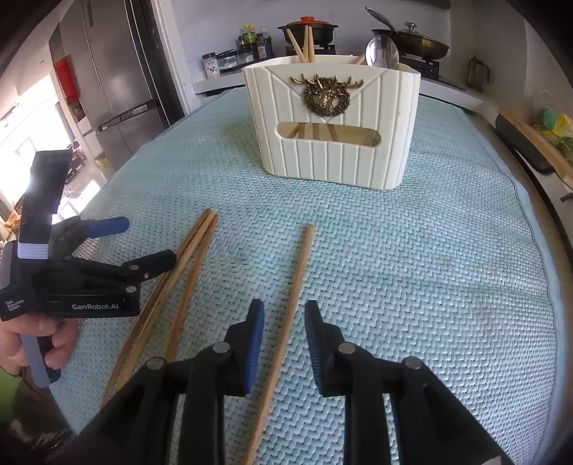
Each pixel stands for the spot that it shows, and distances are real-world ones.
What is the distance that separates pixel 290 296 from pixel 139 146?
1260 mm

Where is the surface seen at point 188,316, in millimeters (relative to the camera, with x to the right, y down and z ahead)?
(-71, 52, 148)

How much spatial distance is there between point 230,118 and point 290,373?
1.502 ft

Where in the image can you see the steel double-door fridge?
[118,82]

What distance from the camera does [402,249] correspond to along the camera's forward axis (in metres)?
0.162

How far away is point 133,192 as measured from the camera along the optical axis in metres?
0.281

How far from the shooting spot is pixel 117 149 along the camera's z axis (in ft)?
3.306

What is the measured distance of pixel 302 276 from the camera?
0.528ft

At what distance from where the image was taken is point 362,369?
0.062 meters

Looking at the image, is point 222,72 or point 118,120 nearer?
point 222,72

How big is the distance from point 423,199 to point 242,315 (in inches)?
7.99

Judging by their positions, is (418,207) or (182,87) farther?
(182,87)

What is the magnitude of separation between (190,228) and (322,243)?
0.131 metres

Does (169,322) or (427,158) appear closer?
(169,322)

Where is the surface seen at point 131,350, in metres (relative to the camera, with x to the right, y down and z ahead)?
(-0.123, 0.084, 0.133)

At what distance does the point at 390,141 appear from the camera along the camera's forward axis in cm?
15.8

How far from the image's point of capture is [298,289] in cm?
15.4

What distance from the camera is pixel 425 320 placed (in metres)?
0.125
